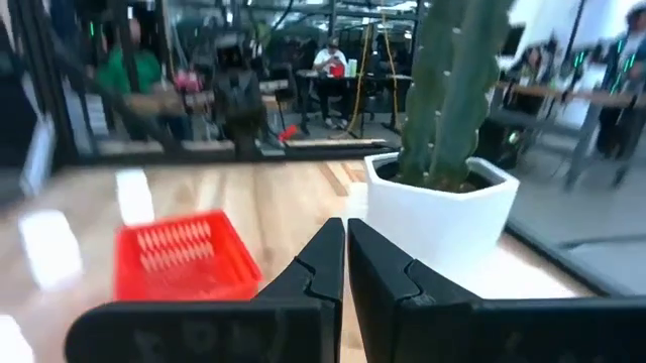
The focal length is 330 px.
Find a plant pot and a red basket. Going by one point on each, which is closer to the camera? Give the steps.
Plant pot: pixel (442, 225), depth ≈ 26.6 cm
Red basket: pixel (185, 261), depth ≈ 38.6 cm
Depths: 26.6 < 38.6
Closer to the camera: plant pot
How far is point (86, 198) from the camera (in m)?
0.55
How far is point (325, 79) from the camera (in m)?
3.95
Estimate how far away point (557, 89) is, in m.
3.25
